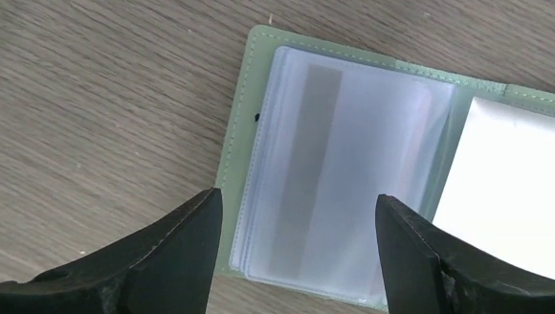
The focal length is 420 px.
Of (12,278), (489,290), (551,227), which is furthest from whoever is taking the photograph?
(12,278)

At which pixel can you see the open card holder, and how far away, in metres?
[335, 175], 0.161 metres

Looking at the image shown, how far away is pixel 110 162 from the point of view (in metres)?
0.181

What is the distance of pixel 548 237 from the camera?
146mm

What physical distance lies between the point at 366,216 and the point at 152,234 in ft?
0.290

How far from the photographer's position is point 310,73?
0.509 ft

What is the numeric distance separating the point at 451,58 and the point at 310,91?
5.8 centimetres

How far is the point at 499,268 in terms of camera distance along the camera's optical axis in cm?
7.8

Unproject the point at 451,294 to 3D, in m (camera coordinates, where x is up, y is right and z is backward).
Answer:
(-0.025, 0.032, -0.073)

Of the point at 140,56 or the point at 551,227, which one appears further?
the point at 140,56

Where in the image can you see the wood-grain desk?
[38,41]

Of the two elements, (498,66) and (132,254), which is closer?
(132,254)

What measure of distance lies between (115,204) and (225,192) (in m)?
0.049

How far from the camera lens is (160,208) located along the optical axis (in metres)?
0.182

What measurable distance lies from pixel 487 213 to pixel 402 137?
0.143 feet

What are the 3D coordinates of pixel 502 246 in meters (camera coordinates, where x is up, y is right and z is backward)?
(-0.034, 0.087, -0.153)

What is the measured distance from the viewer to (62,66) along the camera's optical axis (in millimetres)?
176

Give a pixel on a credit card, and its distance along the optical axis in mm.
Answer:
(311, 166), 161 mm

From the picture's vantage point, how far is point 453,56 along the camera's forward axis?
159 mm

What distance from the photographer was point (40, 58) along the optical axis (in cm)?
17.7
